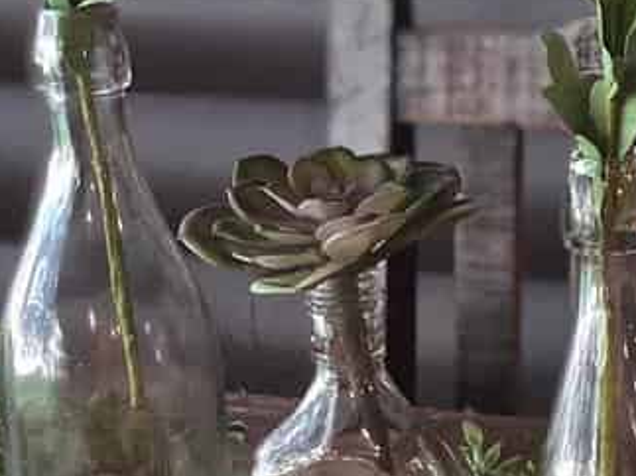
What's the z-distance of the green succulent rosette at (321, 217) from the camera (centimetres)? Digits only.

180.9

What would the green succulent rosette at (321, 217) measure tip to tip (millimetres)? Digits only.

120

